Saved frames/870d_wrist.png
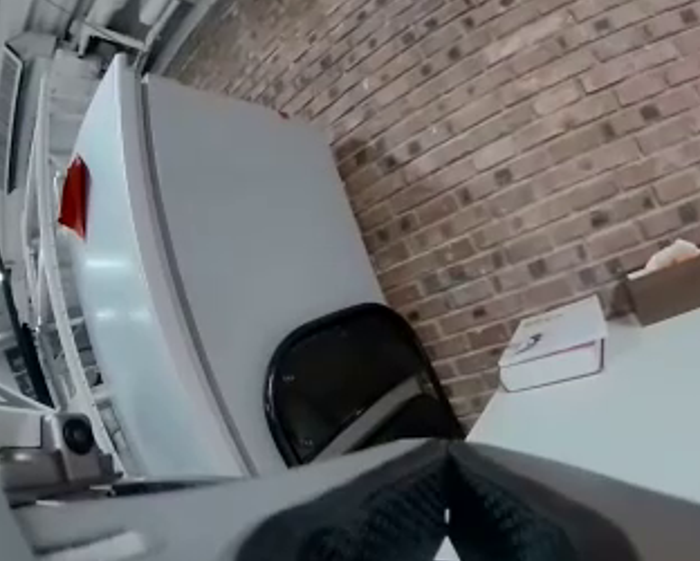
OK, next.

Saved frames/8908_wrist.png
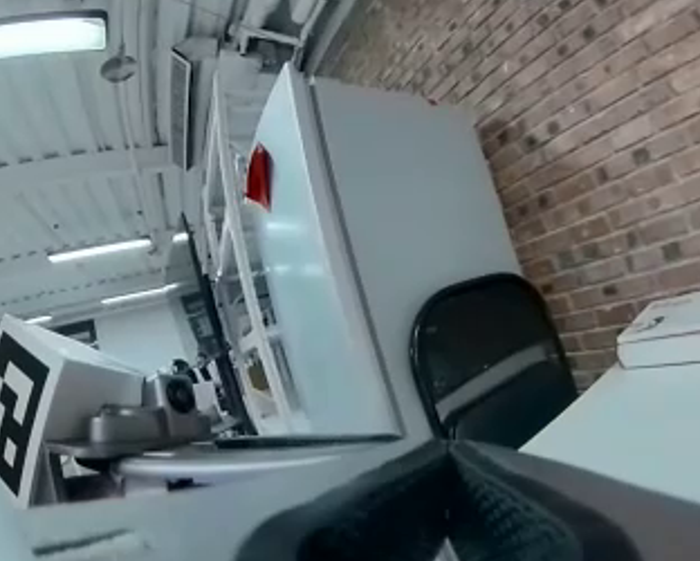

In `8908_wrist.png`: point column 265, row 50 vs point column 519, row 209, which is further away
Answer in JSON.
{"estimate": "point column 265, row 50"}

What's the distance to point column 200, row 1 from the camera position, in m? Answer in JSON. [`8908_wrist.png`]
{"estimate_m": 1.697}

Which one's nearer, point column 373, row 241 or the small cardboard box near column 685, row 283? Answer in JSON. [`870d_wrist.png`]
{"estimate": "small cardboard box near column 685, row 283"}

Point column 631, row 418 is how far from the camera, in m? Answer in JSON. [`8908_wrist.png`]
{"estimate_m": 0.320}

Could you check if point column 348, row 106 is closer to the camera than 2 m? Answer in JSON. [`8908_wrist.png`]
{"estimate": true}

